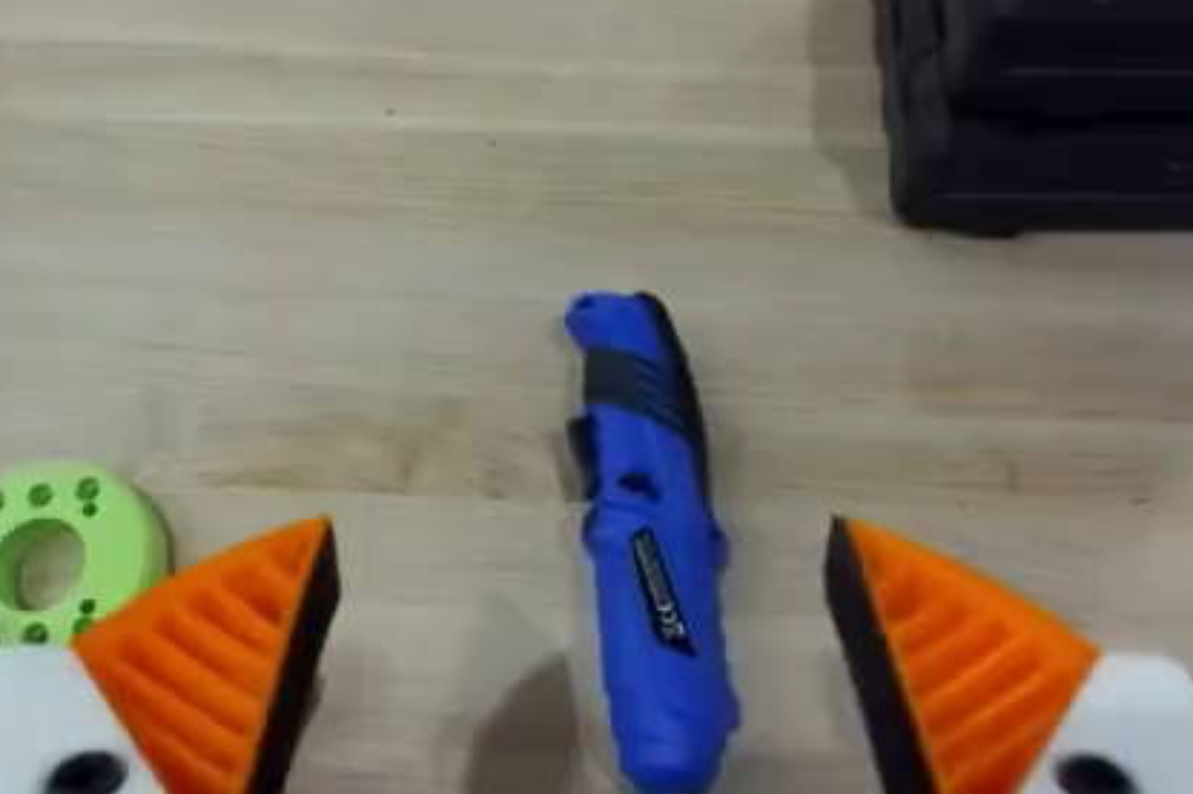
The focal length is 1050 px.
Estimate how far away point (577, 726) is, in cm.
41.2
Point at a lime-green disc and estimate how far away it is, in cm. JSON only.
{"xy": [47, 554], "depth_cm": 43.2}
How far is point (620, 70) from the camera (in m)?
0.510
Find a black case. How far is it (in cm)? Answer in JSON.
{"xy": [1165, 107], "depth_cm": 41.2}
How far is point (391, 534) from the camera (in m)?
0.437
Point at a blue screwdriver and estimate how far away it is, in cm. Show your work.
Location: (646, 611)
Endpoints: (592, 584), (722, 565)
Apparent size = √((722 - 592)² + (584 - 565)²) = 131 px
Actual size ≈ 5.0 cm
Depth = focal length · actual size / apparent size = 1050 · 5.0 / 131 = 40.1 cm
